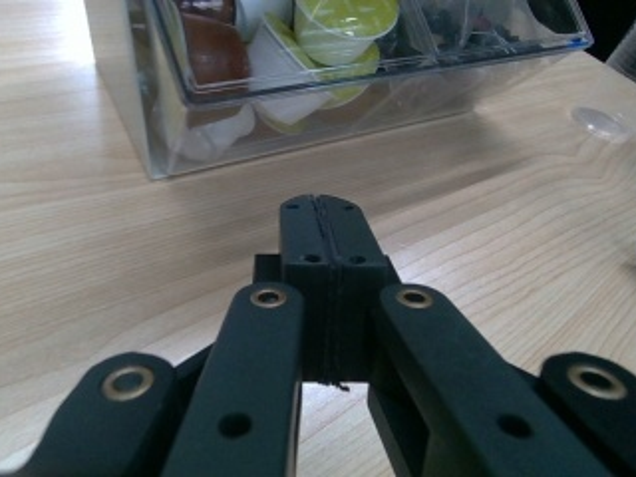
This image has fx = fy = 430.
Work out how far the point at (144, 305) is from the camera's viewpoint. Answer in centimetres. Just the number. 18.6
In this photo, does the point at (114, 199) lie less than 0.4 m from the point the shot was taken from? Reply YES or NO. YES.
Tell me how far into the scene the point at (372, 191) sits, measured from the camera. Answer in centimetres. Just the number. 26.6
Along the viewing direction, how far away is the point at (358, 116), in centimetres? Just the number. 26.3
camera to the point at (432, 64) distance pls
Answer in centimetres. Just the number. 21.9
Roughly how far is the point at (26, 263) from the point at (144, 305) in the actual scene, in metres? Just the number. 0.057
